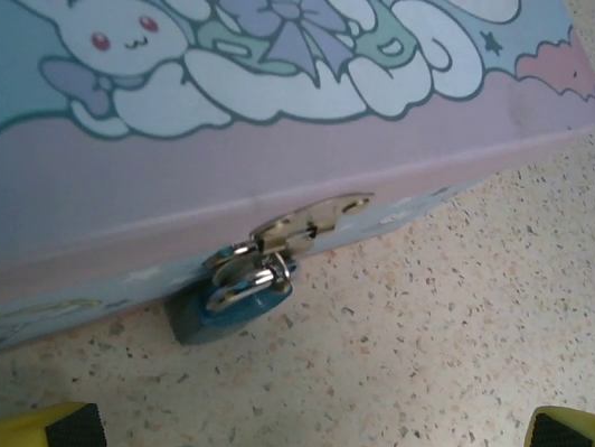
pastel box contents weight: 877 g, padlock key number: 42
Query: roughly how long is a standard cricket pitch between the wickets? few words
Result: about 20 m (22 yards)
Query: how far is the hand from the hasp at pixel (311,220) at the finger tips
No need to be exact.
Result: 0.05m
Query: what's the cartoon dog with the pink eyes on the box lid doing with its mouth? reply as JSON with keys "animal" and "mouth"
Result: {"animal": "white rabbit, not a dog", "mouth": "smiling"}
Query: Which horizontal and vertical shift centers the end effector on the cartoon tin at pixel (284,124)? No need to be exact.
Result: left by 0.00m, then up by 0.06m
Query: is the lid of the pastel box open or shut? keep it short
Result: shut
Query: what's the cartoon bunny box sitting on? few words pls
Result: a speckled, light-coloured surface
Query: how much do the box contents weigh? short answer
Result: 877 g
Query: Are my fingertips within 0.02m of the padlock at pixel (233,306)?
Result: no
